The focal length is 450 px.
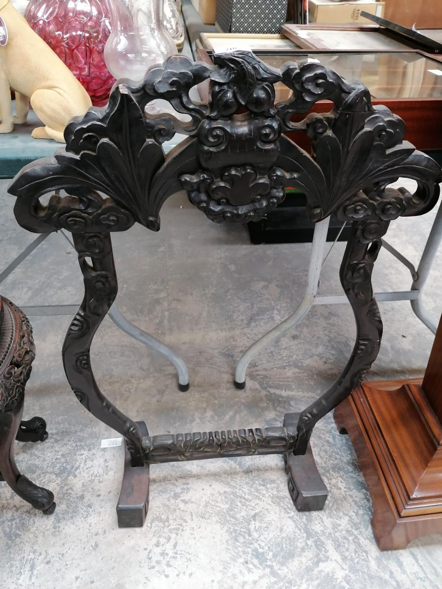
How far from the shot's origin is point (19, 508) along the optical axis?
1.14 meters

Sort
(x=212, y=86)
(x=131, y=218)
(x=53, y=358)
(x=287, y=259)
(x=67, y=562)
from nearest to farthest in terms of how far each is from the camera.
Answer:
(x=212, y=86)
(x=131, y=218)
(x=67, y=562)
(x=53, y=358)
(x=287, y=259)

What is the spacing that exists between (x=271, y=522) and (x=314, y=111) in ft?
3.27

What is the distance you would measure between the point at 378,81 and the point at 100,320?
93 cm

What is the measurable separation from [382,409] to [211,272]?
1008 millimetres

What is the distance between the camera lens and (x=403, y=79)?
3.93 ft

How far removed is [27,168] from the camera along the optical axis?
0.68 m

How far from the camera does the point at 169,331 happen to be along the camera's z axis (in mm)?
1691

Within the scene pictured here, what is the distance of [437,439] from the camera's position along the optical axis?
3.42 feet

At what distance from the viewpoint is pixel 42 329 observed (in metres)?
1.66

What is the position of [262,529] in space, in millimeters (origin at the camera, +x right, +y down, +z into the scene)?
(102, 574, 1106)

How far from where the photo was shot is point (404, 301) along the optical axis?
1.84 m

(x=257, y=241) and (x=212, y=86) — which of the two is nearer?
(x=212, y=86)

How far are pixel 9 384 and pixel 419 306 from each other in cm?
123

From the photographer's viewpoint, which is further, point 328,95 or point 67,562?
point 67,562

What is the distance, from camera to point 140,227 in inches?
91.1

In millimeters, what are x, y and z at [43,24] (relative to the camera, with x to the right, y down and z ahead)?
(-384, -584, 982)

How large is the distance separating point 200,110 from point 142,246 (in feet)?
5.20

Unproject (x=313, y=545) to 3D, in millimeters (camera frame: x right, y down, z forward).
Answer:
(221, 598, 1080)

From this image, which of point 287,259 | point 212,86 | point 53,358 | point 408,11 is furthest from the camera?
point 408,11

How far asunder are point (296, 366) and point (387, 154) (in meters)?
0.96

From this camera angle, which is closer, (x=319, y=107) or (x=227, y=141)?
(x=227, y=141)

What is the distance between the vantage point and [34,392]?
1.43m
